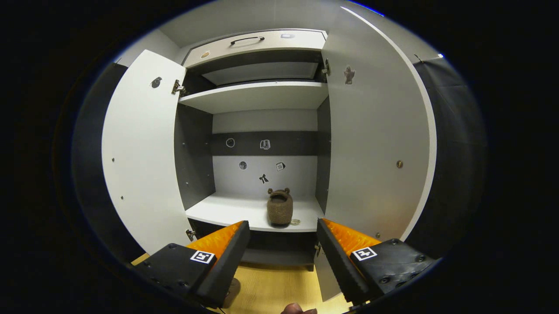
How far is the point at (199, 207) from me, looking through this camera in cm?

44.0 cm

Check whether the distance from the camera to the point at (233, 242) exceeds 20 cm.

No

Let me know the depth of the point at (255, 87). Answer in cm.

32.7 cm

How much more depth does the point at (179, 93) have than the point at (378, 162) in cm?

18.1 cm

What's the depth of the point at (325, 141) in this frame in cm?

44.9 cm

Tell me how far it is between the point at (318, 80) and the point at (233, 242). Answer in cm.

58.4 cm

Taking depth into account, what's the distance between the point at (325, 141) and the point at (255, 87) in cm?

29.4 cm

